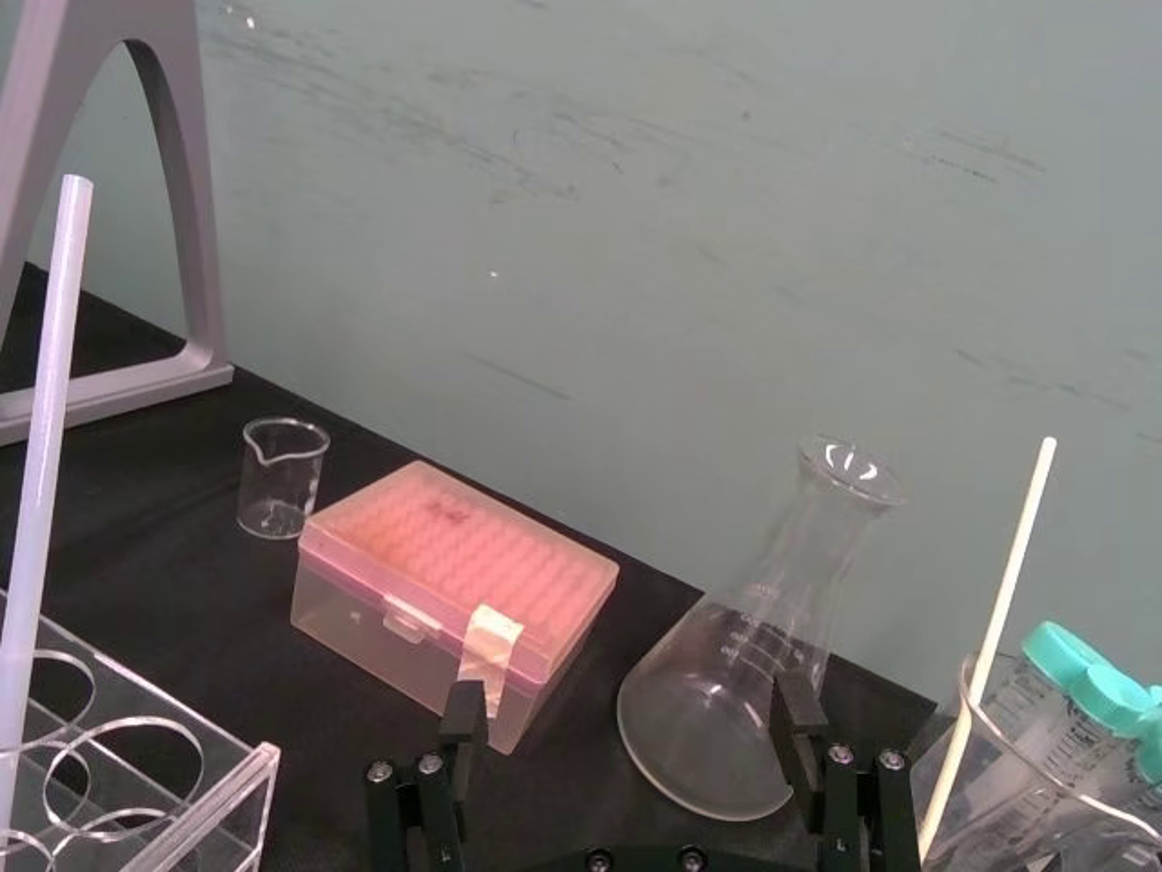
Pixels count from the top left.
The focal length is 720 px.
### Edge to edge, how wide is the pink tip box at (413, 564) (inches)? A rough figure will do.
~5 in

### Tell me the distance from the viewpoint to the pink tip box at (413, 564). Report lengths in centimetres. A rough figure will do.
~28 cm

